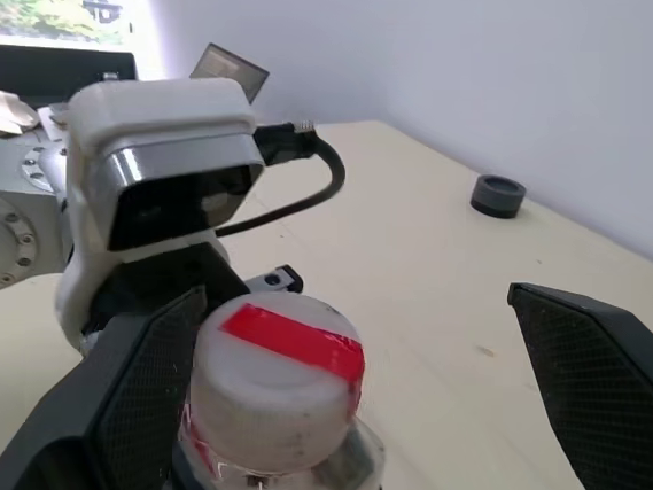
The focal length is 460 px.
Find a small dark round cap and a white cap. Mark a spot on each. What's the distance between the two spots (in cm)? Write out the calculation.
Small dark round cap: pixel (498, 196), depth ≈ 58.2 cm
White cap: pixel (274, 412), depth ≈ 9.1 cm
Offset across the image ≈ 26.6 cm
Depth offset = 58.2 − 9.1 = 49.1 cm
Distance = √(offset across the image² + depth offset²) = √(26.6² + 49.1²) = 55.8 cm
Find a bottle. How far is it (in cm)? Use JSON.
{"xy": [285, 458], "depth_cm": 9.6}
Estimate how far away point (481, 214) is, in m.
0.598
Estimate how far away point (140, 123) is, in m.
0.112
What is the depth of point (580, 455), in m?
0.078
